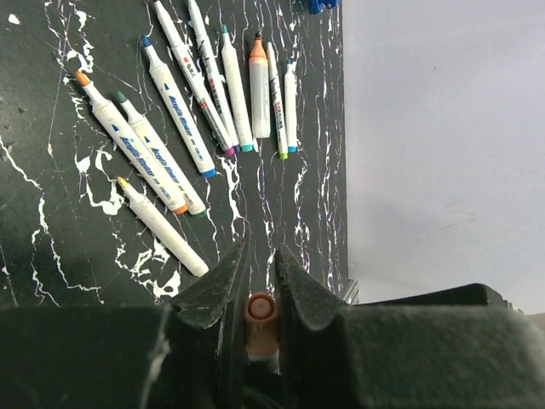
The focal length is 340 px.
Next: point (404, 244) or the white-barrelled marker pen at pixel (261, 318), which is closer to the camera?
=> the white-barrelled marker pen at pixel (261, 318)
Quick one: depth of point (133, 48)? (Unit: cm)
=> ~21.4 cm
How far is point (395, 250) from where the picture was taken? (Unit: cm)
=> ~70.0 cm
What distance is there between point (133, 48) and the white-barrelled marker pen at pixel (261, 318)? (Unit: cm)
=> ~19.1 cm
